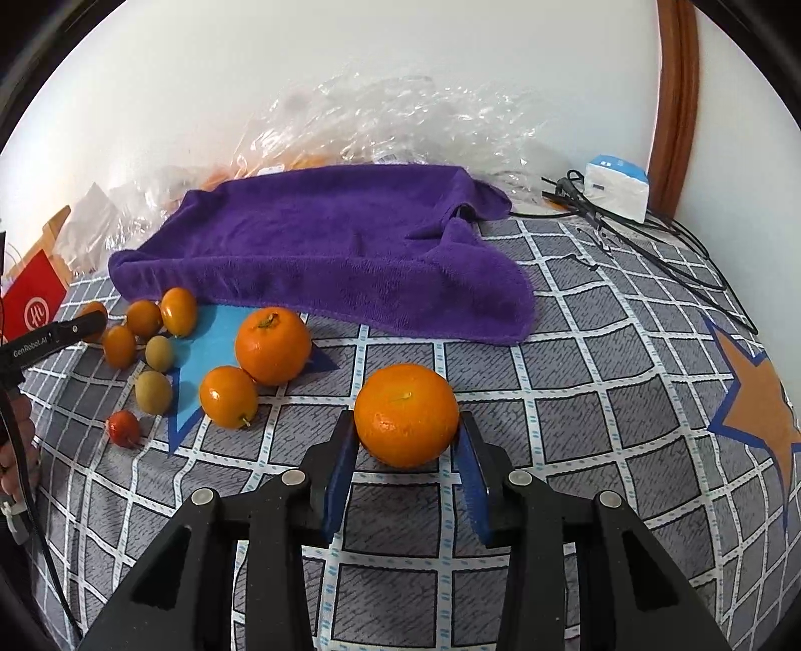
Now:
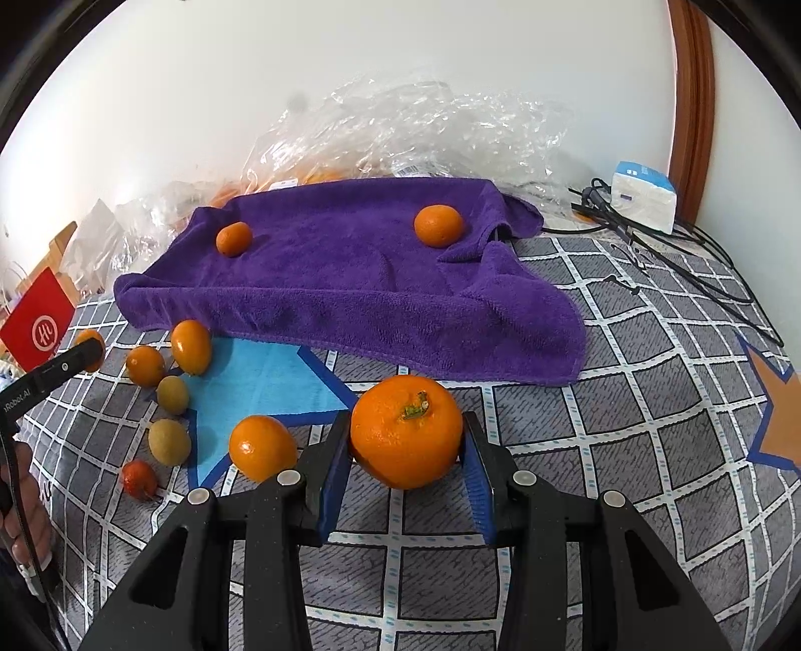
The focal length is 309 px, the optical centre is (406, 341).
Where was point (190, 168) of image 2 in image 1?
[183, 154]
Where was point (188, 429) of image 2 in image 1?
[171, 383]
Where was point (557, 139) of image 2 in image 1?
[534, 131]
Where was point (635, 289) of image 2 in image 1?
[593, 266]
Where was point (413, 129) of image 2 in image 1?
[395, 120]
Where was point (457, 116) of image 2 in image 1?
[437, 108]
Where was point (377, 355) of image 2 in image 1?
[343, 316]
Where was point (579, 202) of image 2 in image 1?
[553, 191]
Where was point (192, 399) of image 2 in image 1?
[177, 358]
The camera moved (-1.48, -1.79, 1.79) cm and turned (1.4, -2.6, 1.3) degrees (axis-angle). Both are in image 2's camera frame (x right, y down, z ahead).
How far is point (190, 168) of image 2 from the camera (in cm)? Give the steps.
Match in image 1: (183, 154)
Lens distortion: too large to triangulate
Depth by eye ≈ 41.5 cm
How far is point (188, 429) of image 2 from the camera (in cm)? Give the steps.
Match in image 1: (171, 383)
Lens distortion: too large to triangulate
Depth by eye ≈ 14.6 cm
